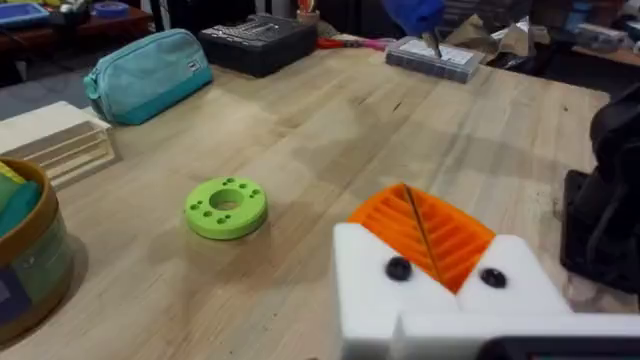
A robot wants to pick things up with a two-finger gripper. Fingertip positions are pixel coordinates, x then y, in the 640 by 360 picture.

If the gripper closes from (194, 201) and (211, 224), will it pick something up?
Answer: No

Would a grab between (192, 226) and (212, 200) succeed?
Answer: No

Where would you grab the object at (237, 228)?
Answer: [[227, 208], [270, 231]]

